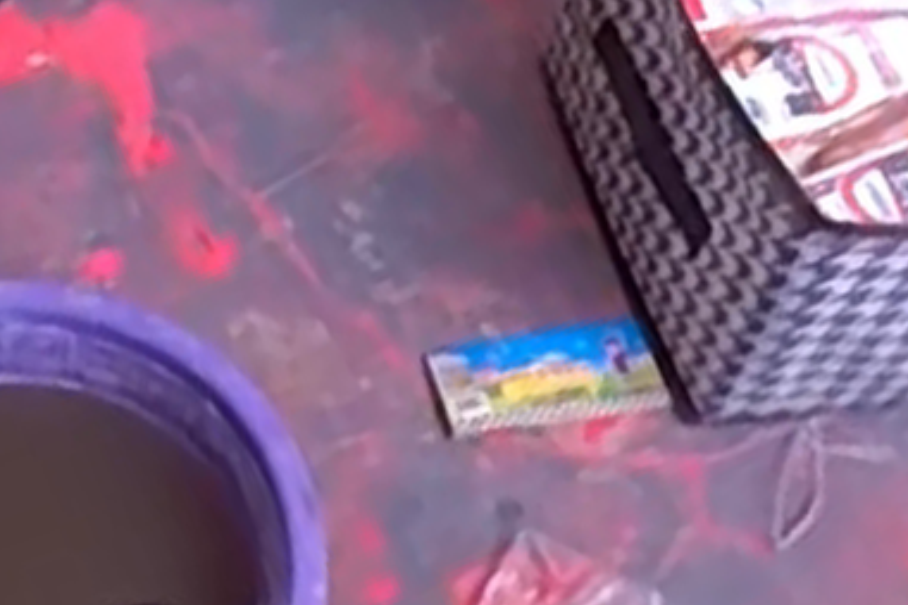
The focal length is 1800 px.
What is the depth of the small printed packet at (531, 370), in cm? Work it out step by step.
Endpoints: (434, 395), (656, 362)
Actual span ≈ 12.2 cm
Span in pixels = √((656 − 434)² + (395 − 362)²) = 224 px
Depth = focal length × actual span ÷ span in pixels = 1800 × 12.2 ÷ 224 = 98.0 cm
